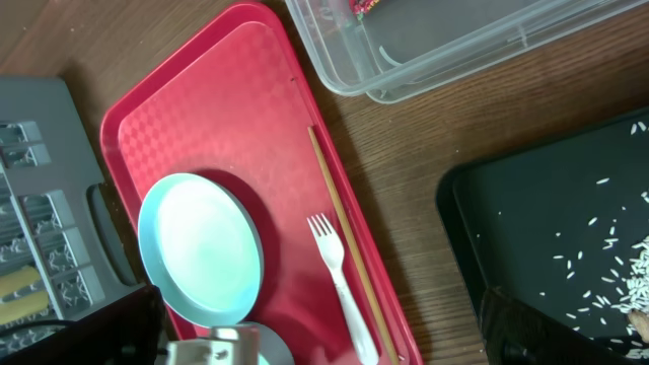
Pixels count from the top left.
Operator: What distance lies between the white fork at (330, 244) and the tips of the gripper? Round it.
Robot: approx. 22 cm
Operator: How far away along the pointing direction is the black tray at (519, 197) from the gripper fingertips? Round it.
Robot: approx. 15 cm
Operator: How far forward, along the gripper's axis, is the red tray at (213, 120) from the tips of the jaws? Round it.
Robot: approx. 28 cm
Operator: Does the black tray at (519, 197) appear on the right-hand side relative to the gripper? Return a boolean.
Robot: true
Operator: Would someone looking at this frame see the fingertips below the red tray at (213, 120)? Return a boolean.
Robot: true
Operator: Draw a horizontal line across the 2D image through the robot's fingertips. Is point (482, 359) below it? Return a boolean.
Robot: true
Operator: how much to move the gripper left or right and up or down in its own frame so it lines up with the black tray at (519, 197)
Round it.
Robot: right by 15 cm / down by 4 cm
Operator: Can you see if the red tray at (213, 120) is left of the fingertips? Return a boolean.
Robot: true
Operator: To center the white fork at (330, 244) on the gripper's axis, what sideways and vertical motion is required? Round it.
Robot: right by 1 cm / down by 11 cm
